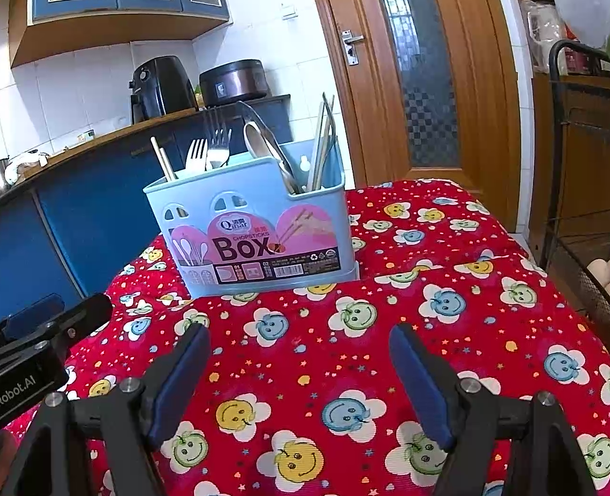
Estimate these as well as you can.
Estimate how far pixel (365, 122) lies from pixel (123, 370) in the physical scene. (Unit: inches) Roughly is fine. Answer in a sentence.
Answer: The distance of pixel (123, 370) from pixel (365, 122) is about 54 inches.
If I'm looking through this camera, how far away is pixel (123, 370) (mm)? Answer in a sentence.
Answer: Pixel (123, 370) lies at roughly 220 millimetres from the camera.
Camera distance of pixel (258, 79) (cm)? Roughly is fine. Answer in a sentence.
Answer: Pixel (258, 79) has a depth from the camera of 117 centimetres.
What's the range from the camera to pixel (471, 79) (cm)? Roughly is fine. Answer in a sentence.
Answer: The depth of pixel (471, 79) is 98 centimetres.
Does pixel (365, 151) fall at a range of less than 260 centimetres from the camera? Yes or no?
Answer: yes
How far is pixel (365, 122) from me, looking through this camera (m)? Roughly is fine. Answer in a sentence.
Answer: The depth of pixel (365, 122) is 1.29 metres.
